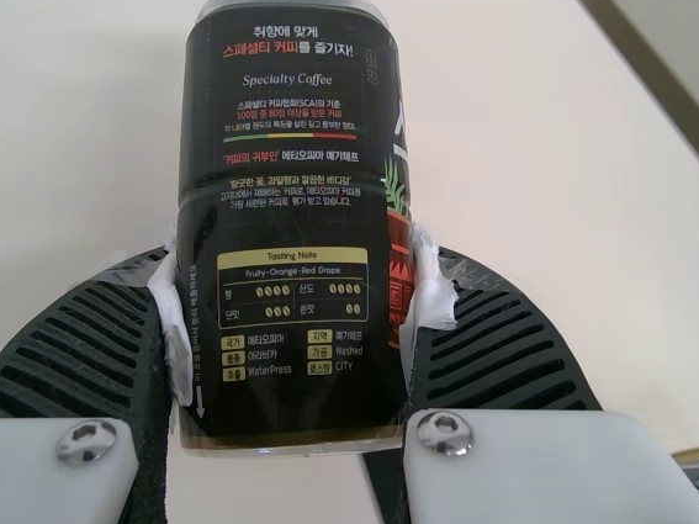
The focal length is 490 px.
Identify the one closer to the camera: the spot at pixel column 673, row 24 or the spot at pixel column 96, row 127.
The spot at pixel column 96, row 127.
How far is the spot at pixel column 211, row 498 located from the spot at pixel column 96, row 127?
17.4 centimetres.
At what distance from the camera does the spot at pixel column 260, row 107 appear?
10.4 centimetres.
In this image, is the spot at pixel column 419, row 370 over 5 centimetres away from the camera?
Yes.
